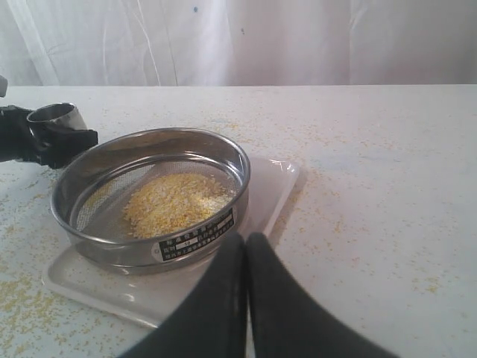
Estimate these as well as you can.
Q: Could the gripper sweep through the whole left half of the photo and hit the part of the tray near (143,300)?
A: yes
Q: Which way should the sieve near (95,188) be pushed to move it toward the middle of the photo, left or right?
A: right
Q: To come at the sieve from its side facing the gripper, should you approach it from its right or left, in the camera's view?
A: right
